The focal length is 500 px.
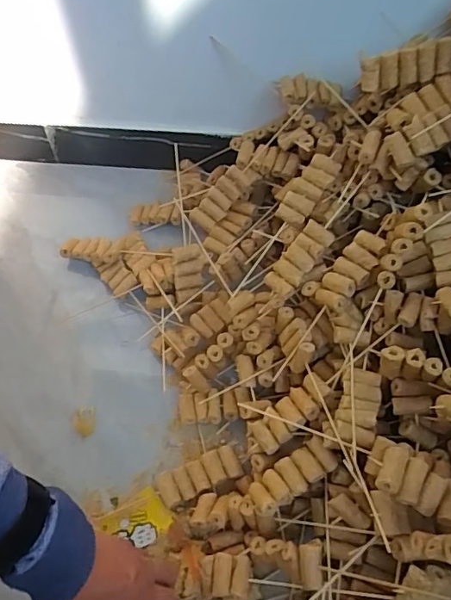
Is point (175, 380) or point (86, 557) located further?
point (175, 380)

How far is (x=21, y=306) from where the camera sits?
700 millimetres

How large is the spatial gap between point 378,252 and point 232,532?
0.347 m

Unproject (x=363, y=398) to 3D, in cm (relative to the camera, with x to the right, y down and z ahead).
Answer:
(14.1, 10.1, 52.2)

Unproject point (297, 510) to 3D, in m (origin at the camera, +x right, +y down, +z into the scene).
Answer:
(0.078, 0.232, 0.558)

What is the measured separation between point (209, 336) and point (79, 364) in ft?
0.588

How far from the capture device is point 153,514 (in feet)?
1.864

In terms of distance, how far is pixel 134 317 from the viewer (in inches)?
27.52

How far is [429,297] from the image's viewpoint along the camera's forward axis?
0.547 meters

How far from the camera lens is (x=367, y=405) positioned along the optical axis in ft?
1.699

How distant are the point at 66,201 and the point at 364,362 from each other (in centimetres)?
59.1

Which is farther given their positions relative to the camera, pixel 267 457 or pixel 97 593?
pixel 267 457

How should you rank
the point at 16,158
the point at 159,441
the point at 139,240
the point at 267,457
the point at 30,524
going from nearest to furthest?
the point at 30,524 → the point at 267,457 → the point at 159,441 → the point at 139,240 → the point at 16,158

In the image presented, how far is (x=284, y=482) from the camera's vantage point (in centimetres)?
52.1

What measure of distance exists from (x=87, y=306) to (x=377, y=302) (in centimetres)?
39.0

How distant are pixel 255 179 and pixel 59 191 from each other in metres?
0.368

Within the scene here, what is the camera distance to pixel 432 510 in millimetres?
440

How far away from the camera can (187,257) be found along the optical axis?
667 millimetres

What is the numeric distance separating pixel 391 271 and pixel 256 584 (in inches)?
13.93

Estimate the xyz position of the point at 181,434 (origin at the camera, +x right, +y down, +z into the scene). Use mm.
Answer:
(-55, 167, 621)

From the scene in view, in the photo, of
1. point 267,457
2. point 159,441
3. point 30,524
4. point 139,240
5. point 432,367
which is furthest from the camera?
point 139,240

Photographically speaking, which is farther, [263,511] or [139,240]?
[139,240]

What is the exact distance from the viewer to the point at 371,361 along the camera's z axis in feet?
1.877
